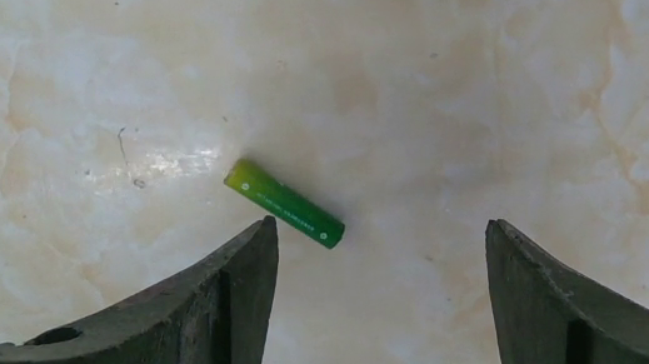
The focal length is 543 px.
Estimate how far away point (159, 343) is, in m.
0.073
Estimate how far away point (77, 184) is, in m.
0.176
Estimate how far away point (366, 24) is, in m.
0.171
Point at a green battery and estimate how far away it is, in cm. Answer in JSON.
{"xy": [283, 205], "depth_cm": 18.3}
